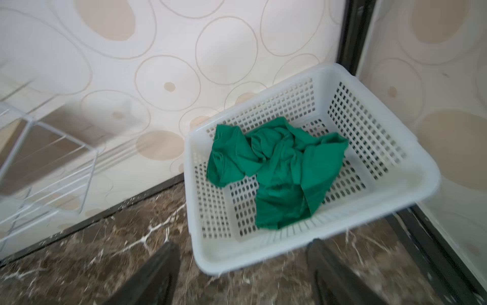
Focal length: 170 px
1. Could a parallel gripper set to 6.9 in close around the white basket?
no
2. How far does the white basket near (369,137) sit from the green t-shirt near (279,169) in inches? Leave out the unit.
6.4
